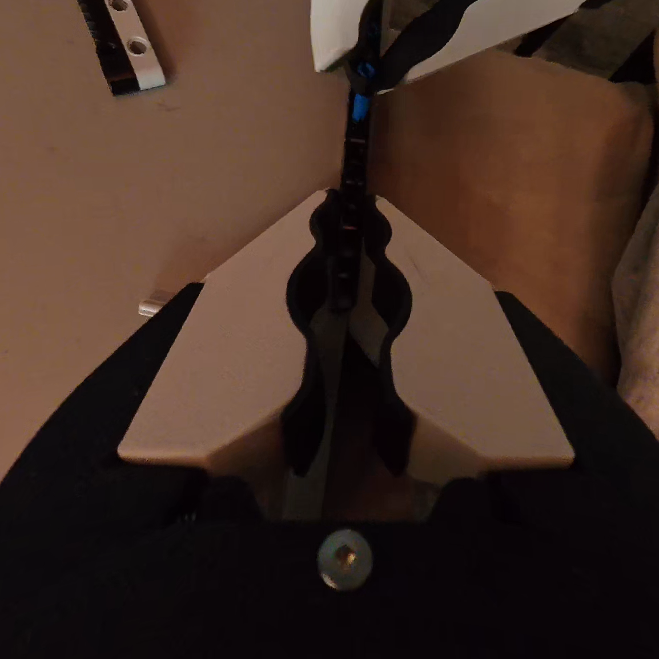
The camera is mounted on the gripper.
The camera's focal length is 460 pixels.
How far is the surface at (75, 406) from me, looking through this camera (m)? 0.076m.
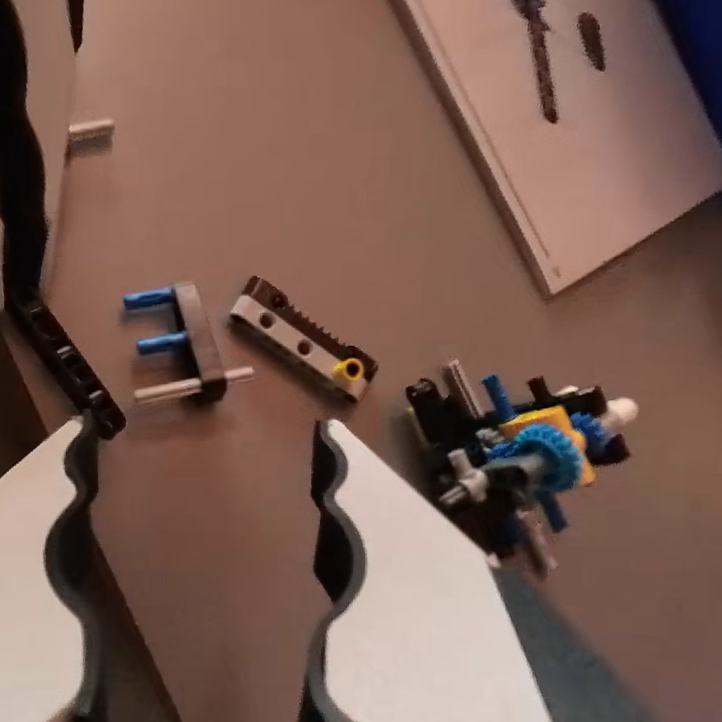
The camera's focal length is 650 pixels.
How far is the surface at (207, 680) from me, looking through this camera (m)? 0.188m.
